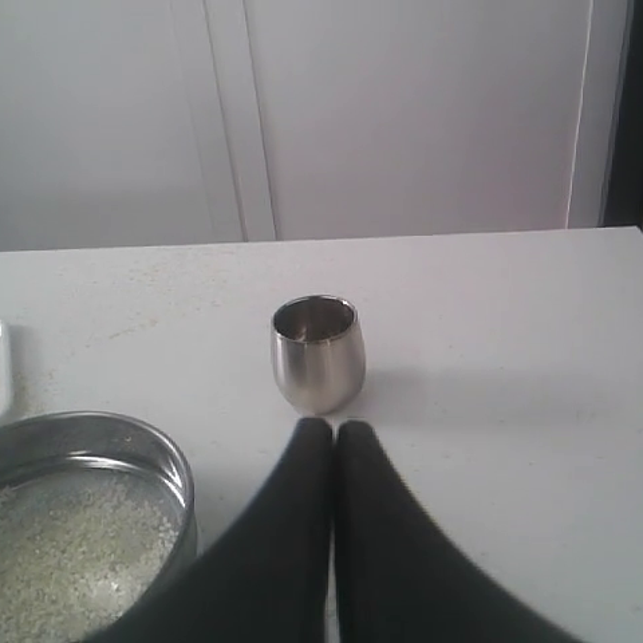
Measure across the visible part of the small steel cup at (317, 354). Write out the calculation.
True size ≈ 7.2 cm
Edges: (272, 354), (365, 354)
Size in the image = 365 - 272 = 93 px
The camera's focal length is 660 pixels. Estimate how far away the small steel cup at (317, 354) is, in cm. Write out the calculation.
Depth = focal length * true size / size in the image = 660 * 7.2 / 93 = 51.1 cm
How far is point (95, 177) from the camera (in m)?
1.22
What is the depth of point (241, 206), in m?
1.23
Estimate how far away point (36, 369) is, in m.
0.62
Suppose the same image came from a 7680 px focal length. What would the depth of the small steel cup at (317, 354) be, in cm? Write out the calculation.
Depth = focal length * true size / size in the image = 7680 * 7.2 / 93 = 594.6 cm
